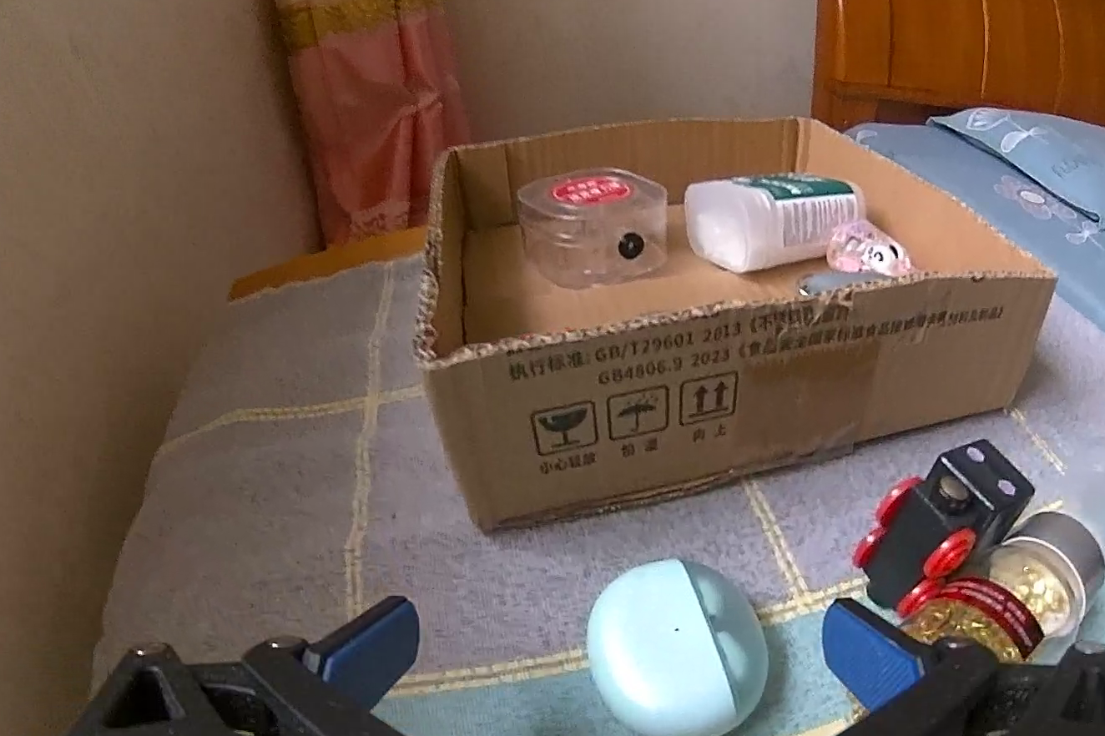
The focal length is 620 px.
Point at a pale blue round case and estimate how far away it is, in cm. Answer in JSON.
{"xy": [674, 662], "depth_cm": 16.4}
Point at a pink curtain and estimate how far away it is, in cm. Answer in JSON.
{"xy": [369, 63], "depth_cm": 63.7}
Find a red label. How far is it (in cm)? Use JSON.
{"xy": [591, 190], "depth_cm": 31.4}
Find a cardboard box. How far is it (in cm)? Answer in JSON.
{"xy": [795, 411], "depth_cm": 21.8}
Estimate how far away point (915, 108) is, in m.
0.970
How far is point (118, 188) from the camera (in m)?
0.300
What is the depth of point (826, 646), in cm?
12.7
